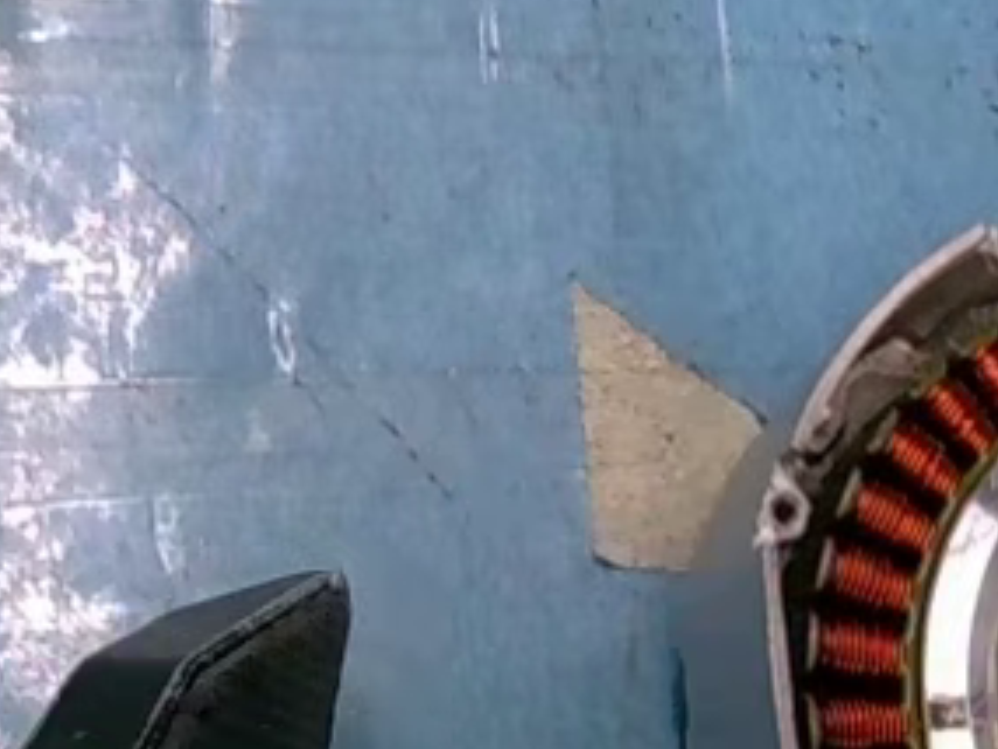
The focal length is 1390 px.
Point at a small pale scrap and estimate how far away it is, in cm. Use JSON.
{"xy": [663, 435], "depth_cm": 14.6}
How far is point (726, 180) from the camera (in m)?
0.157
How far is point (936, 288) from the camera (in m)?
0.127
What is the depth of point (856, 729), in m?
0.116
